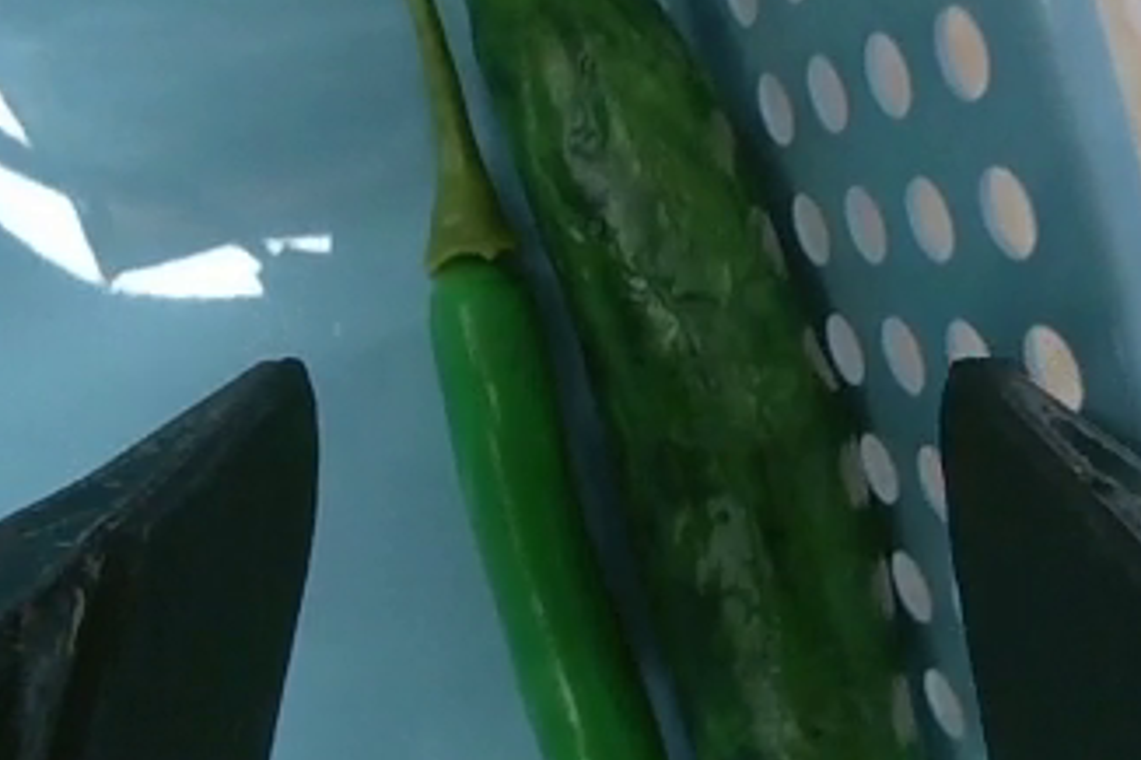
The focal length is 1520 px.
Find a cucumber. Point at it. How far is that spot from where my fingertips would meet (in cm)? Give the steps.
Where the fingertips would meet: pixel (629, 402), depth ~ 14.9 cm
Cucumber: pixel (715, 394), depth ~ 16.3 cm
Ahead = object depth - fingertip depth = 16.3 - 14.9 = 1.4 cm
Right of the fingertips ~ 0.9 cm
Down from the fingertips ~ 0.1 cm
Total distance = sqrt(ahead**2 + right**2 + down**2) = sqrt(1.4**2 + 0.9**2 + 0.1**2) = 1.7 cm
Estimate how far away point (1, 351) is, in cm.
17.8
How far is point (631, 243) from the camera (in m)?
0.164
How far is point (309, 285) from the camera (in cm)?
18.7
